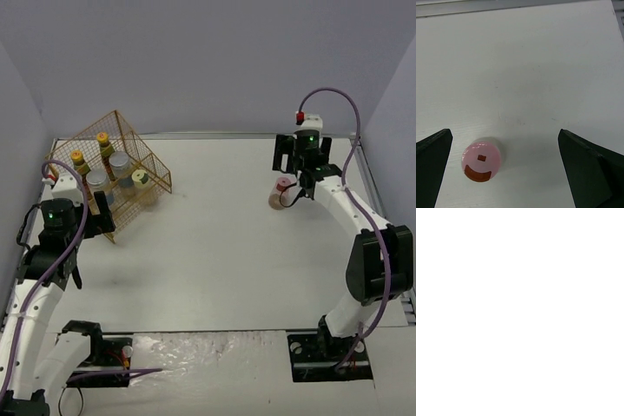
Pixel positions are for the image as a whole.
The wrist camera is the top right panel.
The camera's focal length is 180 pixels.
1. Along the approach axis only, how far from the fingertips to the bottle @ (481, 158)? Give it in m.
0.011 m
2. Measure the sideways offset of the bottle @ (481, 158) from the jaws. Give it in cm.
2.6 cm to the left
